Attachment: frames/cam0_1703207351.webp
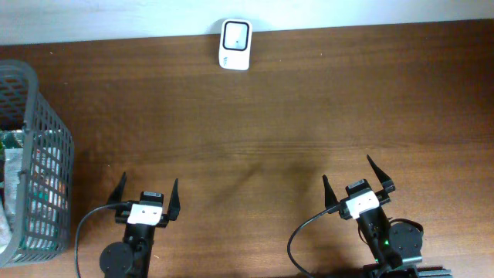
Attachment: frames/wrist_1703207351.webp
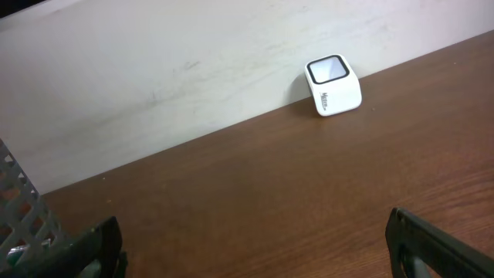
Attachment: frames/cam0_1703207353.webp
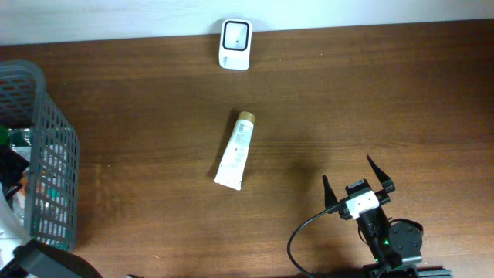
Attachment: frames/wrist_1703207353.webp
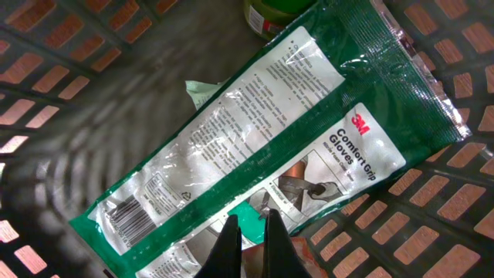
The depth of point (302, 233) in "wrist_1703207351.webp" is thirty centimetres.
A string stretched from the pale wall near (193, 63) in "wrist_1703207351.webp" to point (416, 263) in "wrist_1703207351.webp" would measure fifty-seven centimetres.
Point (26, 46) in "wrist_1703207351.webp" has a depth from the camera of fifty-two centimetres.
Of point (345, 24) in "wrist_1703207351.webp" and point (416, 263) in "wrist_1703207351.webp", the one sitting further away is point (345, 24) in "wrist_1703207351.webp".
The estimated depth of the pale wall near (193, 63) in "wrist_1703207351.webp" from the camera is fifty-seven centimetres.
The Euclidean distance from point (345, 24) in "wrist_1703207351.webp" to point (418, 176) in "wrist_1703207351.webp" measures forty centimetres.
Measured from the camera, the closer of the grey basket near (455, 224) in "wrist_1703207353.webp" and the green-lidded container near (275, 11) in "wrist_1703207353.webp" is the grey basket.
